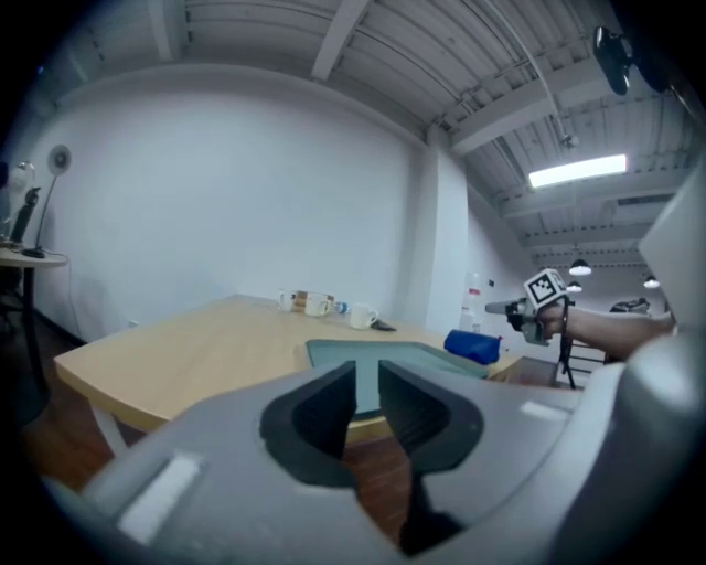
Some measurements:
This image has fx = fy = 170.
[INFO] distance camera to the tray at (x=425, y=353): 0.409 metres
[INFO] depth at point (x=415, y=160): 1.482 metres
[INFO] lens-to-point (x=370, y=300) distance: 1.256 metres
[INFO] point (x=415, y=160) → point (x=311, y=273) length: 1.578 metres
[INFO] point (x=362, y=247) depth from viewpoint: 1.226 metres
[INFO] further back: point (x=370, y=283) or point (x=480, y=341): Point (x=370, y=283)
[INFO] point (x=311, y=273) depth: 1.076 metres
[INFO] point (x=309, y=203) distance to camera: 1.056 metres
